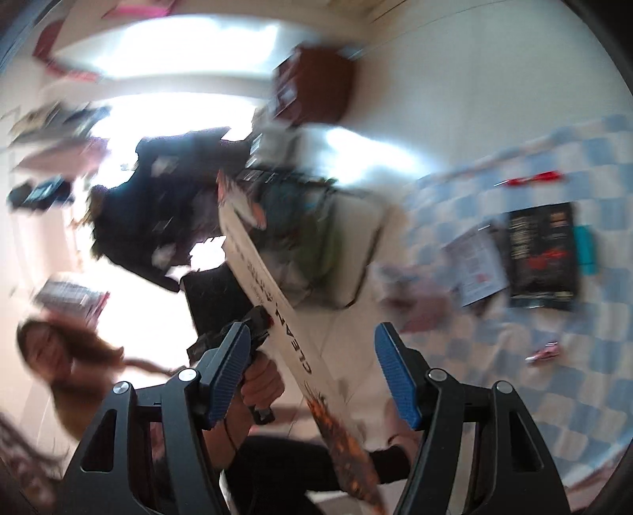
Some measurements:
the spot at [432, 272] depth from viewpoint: 51 centimetres
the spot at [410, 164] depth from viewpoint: 60 centimetres
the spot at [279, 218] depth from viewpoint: 116 centimetres
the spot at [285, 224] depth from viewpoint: 117 centimetres
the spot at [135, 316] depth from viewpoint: 174 centimetres
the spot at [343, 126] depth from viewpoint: 107 centimetres
